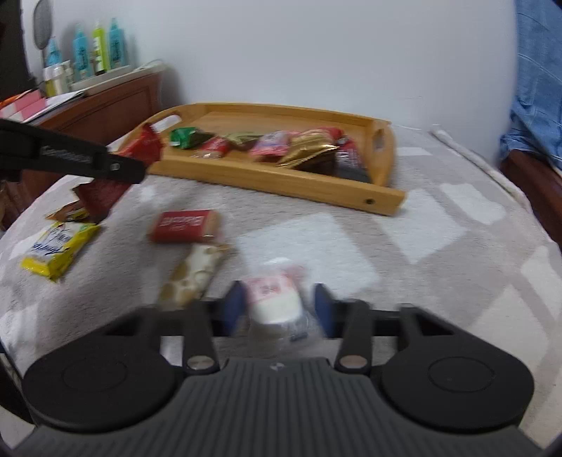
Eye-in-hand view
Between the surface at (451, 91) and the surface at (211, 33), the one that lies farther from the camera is the surface at (211, 33).
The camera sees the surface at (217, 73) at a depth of 63.0 centimeters.
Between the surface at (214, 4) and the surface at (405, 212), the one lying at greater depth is the surface at (214, 4).
